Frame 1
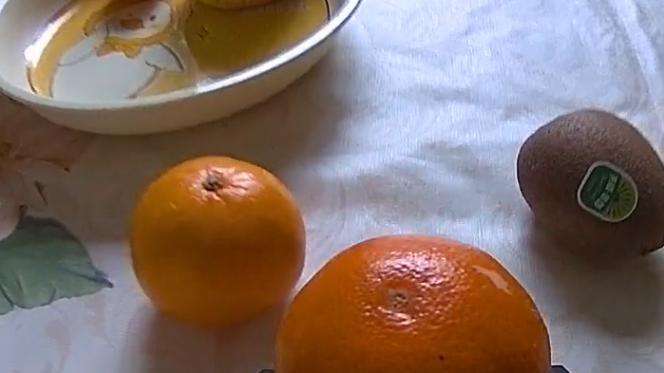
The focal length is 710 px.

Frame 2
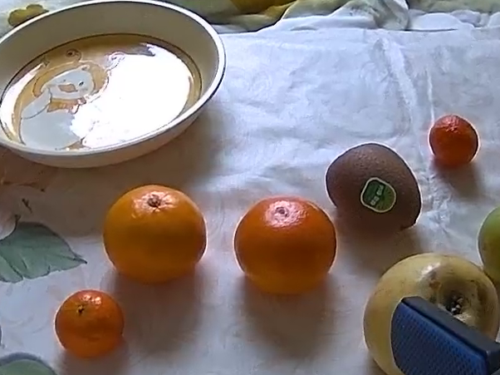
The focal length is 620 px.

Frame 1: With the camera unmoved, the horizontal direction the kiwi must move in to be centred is left.
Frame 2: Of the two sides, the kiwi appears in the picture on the right.
